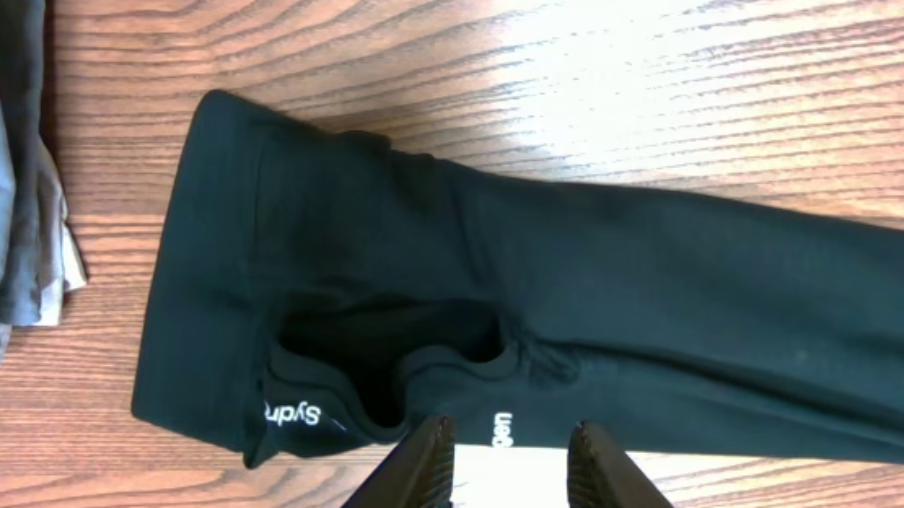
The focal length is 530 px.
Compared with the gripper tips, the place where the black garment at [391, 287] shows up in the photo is higher.
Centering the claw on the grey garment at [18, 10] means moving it 21.3 cm left and 6.7 cm up.
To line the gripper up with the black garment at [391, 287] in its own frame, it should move 6.3 cm left and 6.3 cm down.
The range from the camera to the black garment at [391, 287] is 27.2 cm.
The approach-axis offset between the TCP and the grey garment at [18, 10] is 17.7 cm.
